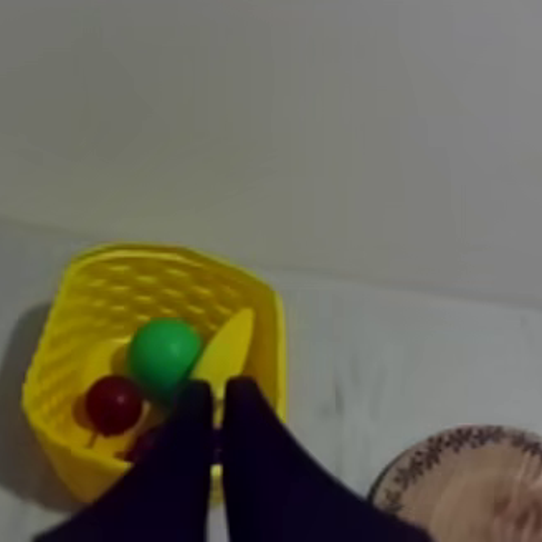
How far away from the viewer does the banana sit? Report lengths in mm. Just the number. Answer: 545
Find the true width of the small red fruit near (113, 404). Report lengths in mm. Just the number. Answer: 51
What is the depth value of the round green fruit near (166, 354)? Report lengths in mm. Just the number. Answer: 558
